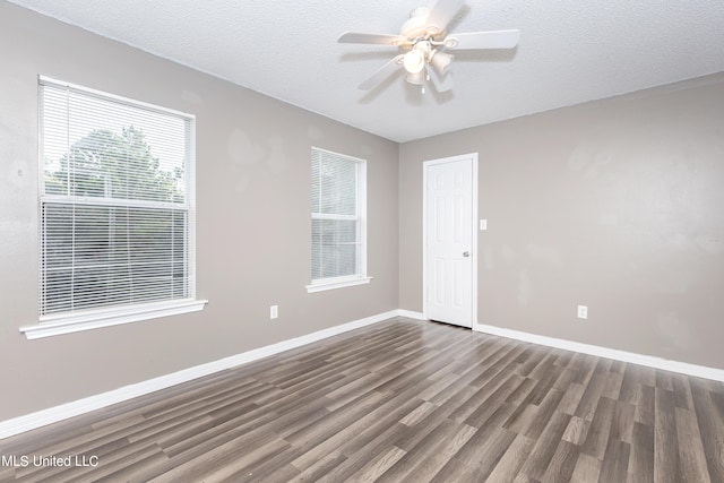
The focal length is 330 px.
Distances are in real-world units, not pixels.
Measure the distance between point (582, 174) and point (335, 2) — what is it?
9.46ft

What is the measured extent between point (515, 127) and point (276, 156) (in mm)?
2695

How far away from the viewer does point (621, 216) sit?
319cm

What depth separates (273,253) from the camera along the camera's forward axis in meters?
3.32

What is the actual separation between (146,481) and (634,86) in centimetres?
454

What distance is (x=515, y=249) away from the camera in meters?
3.84

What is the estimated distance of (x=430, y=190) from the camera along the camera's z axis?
15.0 feet

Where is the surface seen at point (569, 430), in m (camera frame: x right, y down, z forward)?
(1.26, 1.15, 2.03)

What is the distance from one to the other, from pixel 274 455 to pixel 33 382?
1.58m

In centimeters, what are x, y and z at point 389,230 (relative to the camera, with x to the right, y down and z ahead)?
(40, -16, 477)

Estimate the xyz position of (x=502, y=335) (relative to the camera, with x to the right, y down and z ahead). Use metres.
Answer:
(1.65, 1.10, 3.91)

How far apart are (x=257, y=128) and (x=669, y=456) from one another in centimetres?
373

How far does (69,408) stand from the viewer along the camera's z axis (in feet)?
7.07

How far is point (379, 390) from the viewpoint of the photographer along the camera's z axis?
2521mm

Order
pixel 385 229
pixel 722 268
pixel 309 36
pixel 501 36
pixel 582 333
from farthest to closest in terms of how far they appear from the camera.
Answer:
pixel 385 229
pixel 582 333
pixel 722 268
pixel 309 36
pixel 501 36

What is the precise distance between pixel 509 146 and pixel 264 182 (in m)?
2.78

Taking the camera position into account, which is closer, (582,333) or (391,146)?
(582,333)

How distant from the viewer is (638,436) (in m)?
1.98

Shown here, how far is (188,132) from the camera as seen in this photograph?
2.77m

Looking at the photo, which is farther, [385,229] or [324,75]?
[385,229]

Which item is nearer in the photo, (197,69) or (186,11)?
(186,11)

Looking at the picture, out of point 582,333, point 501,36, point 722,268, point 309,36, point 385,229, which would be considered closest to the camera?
point 501,36

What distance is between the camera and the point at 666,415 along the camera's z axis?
2.21 meters
